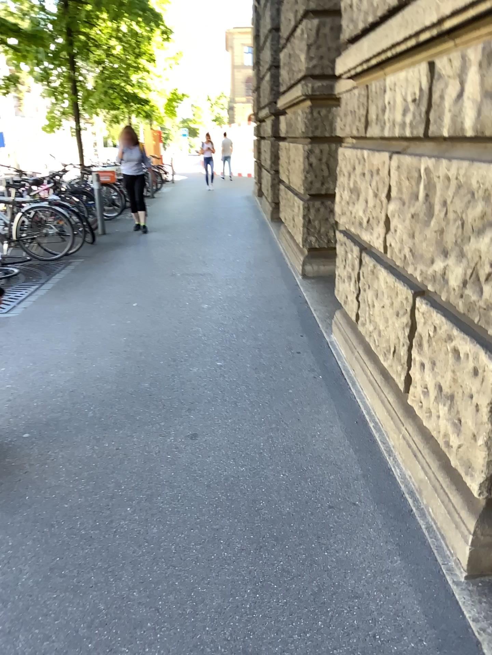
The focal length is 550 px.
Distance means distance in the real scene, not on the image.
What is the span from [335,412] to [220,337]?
133 centimetres

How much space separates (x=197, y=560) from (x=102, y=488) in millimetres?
609

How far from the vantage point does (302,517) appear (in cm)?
205

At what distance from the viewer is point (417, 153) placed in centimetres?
214

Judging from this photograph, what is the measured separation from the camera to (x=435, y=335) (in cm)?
187

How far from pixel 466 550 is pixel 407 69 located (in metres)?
1.71

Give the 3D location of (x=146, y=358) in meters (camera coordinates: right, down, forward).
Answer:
(-0.67, 0.22, 3.60)

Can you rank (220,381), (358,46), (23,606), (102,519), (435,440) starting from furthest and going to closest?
(220,381)
(358,46)
(102,519)
(435,440)
(23,606)

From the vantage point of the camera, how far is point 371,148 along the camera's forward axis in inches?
103

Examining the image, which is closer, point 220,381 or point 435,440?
point 435,440

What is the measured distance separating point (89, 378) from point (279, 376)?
115cm

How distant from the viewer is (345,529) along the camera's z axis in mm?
1970

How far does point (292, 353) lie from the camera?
11.7 ft

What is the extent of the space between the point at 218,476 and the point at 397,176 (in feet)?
4.76

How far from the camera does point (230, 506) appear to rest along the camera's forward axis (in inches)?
83.7

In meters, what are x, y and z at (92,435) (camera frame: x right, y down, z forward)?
(-0.76, 0.54, 2.68)

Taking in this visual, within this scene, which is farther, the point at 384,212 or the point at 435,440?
the point at 384,212

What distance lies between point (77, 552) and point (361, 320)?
71.8 inches

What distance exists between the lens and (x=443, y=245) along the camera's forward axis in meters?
1.77

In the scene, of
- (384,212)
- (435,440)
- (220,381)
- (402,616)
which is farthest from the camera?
(220,381)

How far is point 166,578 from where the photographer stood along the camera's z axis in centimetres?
179

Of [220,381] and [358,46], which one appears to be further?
[220,381]

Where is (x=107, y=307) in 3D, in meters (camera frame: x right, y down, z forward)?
(-1.20, -0.16, 4.72)
